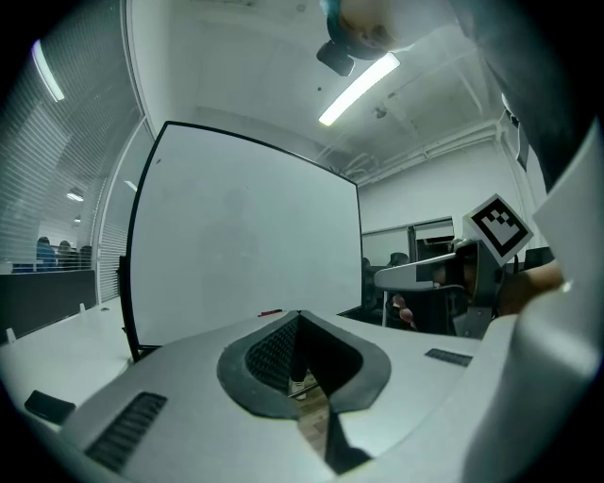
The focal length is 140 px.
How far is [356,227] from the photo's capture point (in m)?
0.84

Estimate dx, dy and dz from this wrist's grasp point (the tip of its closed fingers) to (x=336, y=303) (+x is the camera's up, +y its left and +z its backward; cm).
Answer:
(-26.6, -16.4, -55.7)

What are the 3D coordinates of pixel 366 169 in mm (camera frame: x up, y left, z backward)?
(1486, -1365, -2688)

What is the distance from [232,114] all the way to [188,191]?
247.0 centimetres

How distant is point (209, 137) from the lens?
0.43 meters

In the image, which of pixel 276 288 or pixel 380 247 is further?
pixel 380 247

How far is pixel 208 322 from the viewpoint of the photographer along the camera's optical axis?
0.36 m

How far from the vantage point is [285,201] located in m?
0.59

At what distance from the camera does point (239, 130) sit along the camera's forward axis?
5.920 ft

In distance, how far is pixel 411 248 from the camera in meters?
2.08

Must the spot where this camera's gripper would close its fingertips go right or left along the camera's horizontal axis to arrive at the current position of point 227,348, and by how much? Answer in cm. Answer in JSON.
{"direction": "left", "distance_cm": 4.3}

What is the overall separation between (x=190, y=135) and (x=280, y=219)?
1.637 ft

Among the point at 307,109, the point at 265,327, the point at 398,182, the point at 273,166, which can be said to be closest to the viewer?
the point at 265,327

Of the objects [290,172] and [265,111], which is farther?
[265,111]

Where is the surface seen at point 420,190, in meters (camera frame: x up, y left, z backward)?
(0.916, -2.188, -2.115)

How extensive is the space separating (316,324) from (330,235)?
0.65 metres

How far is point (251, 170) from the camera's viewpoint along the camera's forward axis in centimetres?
52.0

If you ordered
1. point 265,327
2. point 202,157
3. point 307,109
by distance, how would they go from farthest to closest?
point 307,109 > point 202,157 > point 265,327

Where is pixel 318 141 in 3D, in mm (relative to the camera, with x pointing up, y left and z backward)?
(1779, -298, -2266)

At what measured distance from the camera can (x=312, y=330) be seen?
0.08m

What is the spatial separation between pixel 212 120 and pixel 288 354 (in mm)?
2766

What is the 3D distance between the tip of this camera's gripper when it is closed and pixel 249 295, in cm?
41.7

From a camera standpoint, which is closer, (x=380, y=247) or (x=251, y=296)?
(x=251, y=296)

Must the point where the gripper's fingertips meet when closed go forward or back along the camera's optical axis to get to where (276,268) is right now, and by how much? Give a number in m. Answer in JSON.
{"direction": "forward", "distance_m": 0.414}

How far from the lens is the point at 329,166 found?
9.077 feet

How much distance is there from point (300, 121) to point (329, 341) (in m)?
2.69

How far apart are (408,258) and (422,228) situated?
115.8 cm
